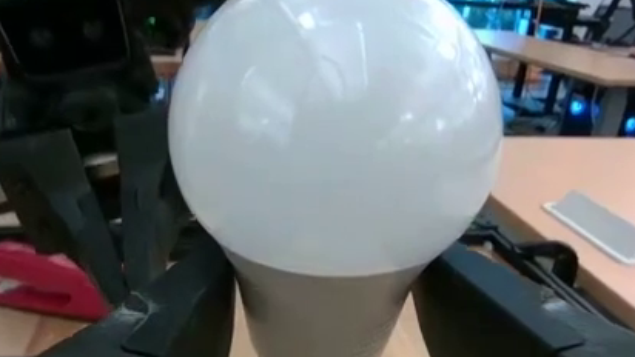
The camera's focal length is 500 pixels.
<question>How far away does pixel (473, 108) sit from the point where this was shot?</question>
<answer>Roughly 2.9 inches.</answer>
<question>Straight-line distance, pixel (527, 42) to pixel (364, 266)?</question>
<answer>Roughly 148.1 inches.</answer>
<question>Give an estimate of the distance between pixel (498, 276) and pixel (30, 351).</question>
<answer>Roughly 19.6 inches.</answer>
